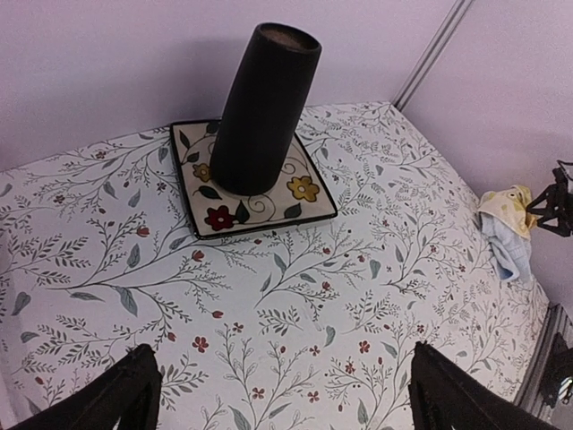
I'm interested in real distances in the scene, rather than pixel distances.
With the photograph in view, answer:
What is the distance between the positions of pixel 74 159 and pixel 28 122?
91 millimetres

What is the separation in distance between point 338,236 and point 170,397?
1.005ft

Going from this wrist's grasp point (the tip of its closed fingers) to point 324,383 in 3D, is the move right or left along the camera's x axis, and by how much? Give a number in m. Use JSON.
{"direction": "right", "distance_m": 0.046}

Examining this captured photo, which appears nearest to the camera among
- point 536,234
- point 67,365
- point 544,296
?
point 67,365

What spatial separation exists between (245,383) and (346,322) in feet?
0.486

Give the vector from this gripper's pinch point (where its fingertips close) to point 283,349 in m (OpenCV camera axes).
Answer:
(-0.001, 0.103, 0.222)

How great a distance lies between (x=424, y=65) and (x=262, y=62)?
637mm

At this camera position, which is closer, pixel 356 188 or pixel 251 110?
pixel 251 110

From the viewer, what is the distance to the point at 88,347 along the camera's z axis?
245mm

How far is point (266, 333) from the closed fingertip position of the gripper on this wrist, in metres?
0.243

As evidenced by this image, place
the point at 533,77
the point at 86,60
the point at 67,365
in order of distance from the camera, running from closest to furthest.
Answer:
the point at 67,365
the point at 86,60
the point at 533,77

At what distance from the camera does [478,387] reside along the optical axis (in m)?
0.060

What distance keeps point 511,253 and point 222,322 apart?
23.02 inches

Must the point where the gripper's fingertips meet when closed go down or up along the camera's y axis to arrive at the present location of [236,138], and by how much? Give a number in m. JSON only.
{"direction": "up", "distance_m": 0.134}

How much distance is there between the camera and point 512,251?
0.515 meters

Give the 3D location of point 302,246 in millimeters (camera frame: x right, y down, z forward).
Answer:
(25, 49, 407)

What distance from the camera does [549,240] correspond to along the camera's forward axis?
0.566 metres

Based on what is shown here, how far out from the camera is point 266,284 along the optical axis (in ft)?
1.172

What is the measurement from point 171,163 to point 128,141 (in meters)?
0.081

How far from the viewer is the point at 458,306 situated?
17.13 inches

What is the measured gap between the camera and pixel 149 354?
0.089 meters

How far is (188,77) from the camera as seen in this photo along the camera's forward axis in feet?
1.320

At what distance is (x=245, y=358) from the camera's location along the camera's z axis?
29.7 cm

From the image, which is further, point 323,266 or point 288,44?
point 323,266

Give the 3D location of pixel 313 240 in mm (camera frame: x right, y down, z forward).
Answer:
(42, 42, 420)

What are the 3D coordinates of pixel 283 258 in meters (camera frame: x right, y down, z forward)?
(0.000, 0.061, 0.386)

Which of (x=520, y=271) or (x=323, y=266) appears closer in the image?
(x=323, y=266)
